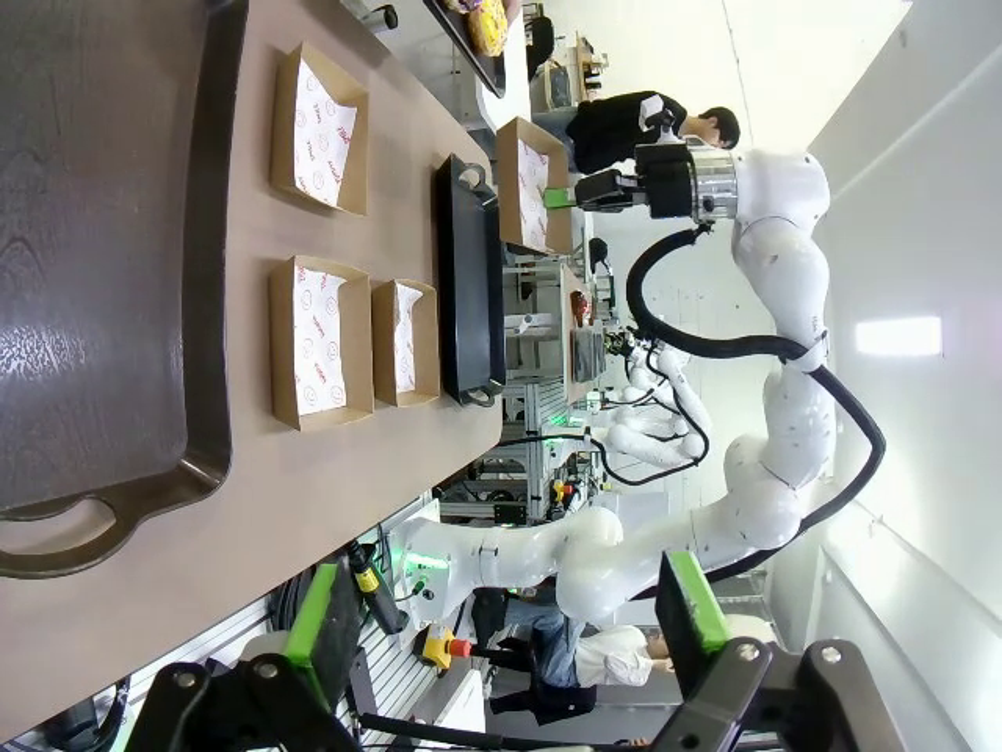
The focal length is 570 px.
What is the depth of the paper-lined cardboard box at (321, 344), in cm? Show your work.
Real size ≈ 15.7 cm
Endpoints: (319, 258), (324, 427)
Apparent size = √((324 − 319)² + (427 − 258)²) = 169 px
Distance = focal length × real size ÷ apparent size = 570 × 15.7 ÷ 169 = 53.0 cm
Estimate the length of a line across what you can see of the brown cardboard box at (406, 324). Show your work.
Real size ≈ 15.3 cm
Endpoints: (406, 279), (406, 404)
Apparent size = 404 − 279 = 125 px
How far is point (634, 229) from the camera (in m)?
4.628
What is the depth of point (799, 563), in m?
4.127
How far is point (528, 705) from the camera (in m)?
2.971
